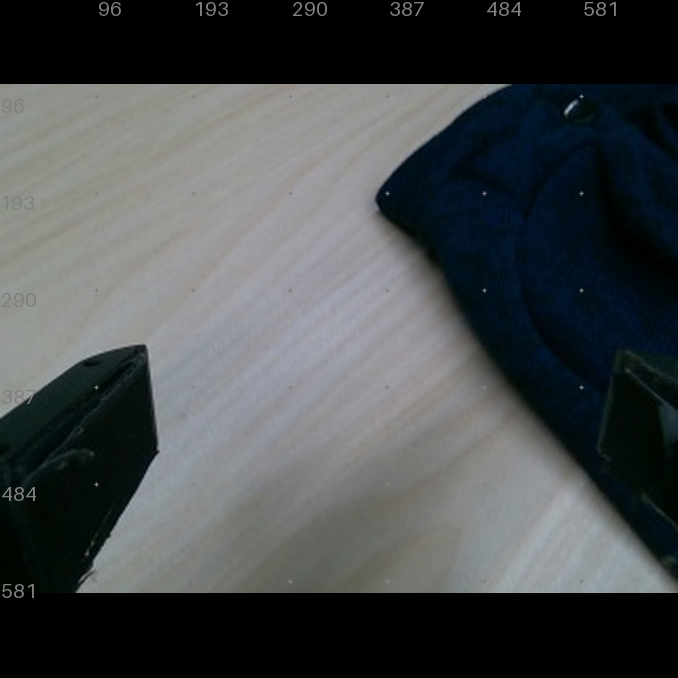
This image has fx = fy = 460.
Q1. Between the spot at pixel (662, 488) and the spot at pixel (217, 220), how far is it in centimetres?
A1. roughly 15.7 centimetres

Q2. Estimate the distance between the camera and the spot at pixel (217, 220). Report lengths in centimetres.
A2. The spot at pixel (217, 220) sits about 17.5 centimetres away.

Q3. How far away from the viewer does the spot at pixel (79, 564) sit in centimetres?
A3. About 6.8 centimetres from the camera.

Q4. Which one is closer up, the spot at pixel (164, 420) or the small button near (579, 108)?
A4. The nearer one is the spot at pixel (164, 420).

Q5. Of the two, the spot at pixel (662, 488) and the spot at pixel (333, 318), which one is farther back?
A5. Farther: the spot at pixel (333, 318)

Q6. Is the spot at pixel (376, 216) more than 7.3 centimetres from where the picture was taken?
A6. yes

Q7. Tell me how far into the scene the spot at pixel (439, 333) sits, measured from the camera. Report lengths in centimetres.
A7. The camera is 16.0 centimetres from the spot at pixel (439, 333).

